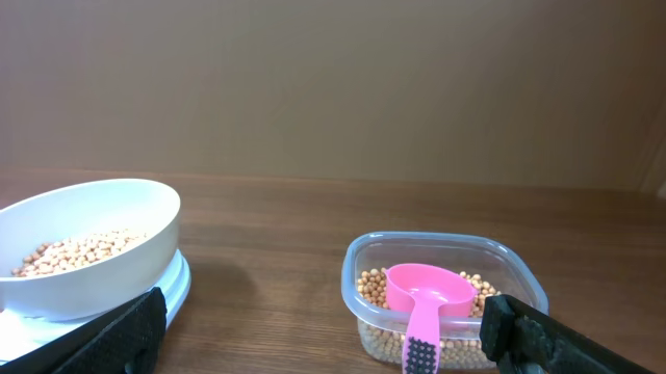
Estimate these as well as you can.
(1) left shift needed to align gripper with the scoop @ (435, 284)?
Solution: Nope
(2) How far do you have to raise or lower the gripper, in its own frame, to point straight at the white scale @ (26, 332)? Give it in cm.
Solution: Down 14.6cm
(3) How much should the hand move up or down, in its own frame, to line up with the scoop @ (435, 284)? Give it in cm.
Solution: Down 14.2cm
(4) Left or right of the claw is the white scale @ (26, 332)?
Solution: Left
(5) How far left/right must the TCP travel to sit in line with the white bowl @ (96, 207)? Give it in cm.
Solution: Left 25.9cm
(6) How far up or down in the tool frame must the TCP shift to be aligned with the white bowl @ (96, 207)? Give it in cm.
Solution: Down 10.3cm
